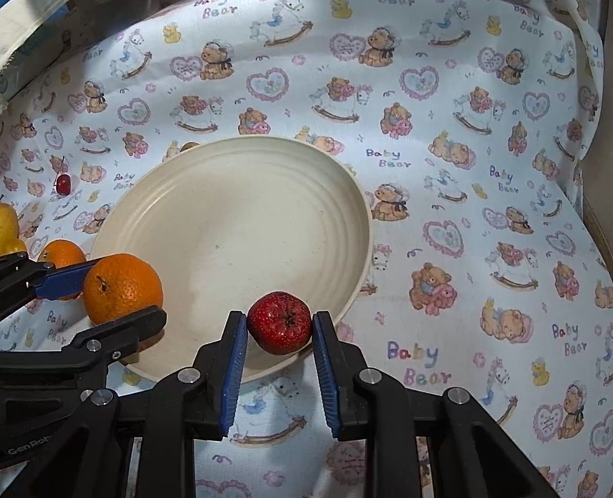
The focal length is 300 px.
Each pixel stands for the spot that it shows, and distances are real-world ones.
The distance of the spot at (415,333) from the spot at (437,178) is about 13 centimetres.
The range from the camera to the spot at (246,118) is 25 centimetres.
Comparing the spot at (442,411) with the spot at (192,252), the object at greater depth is the spot at (192,252).
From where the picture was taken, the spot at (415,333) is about 15 centimetres away.
